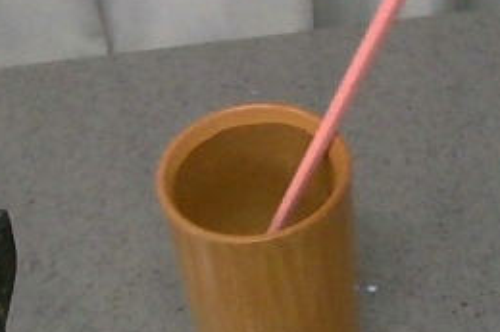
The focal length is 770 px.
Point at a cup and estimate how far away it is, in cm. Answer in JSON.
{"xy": [272, 298], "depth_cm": 30.6}
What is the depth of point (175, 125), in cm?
54.5
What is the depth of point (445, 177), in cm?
47.6
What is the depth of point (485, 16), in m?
0.619
